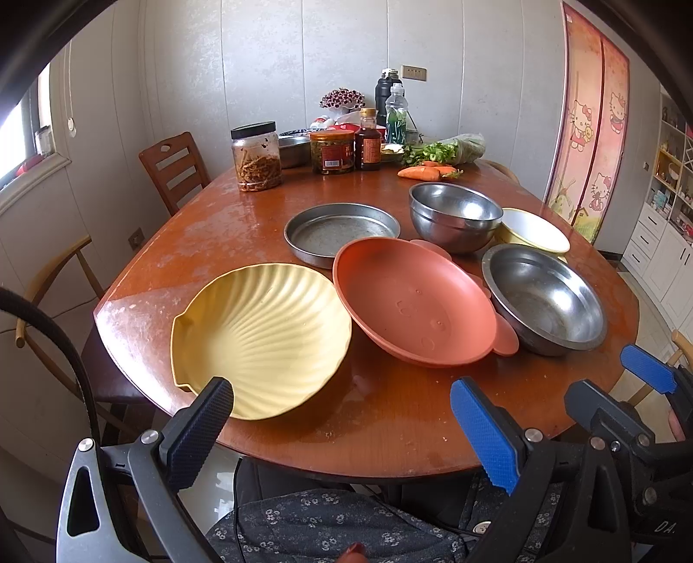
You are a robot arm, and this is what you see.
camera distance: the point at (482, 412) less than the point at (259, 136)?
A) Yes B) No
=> A
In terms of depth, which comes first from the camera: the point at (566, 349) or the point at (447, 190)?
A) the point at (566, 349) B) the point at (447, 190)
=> A
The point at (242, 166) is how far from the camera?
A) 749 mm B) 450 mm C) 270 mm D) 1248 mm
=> B
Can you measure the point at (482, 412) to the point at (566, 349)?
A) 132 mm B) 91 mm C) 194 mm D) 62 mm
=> A
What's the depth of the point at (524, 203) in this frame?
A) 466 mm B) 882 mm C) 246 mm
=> A
